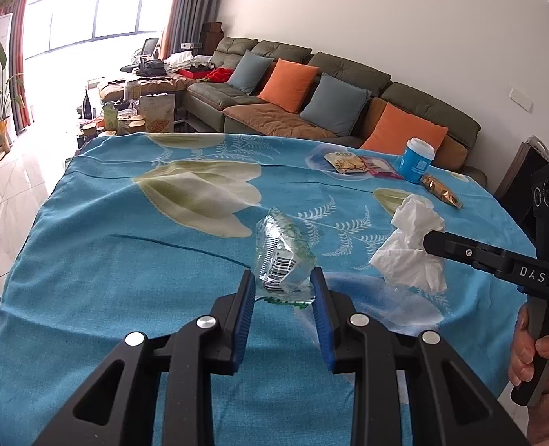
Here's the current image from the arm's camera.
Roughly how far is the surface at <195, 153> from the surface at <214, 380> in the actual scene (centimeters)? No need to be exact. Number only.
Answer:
28
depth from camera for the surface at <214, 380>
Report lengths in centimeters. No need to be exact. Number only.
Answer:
12
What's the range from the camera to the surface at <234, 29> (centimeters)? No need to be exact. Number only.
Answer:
245
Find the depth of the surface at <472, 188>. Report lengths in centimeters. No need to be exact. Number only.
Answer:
49
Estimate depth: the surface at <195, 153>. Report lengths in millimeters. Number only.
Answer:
316
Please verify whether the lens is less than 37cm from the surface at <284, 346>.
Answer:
yes
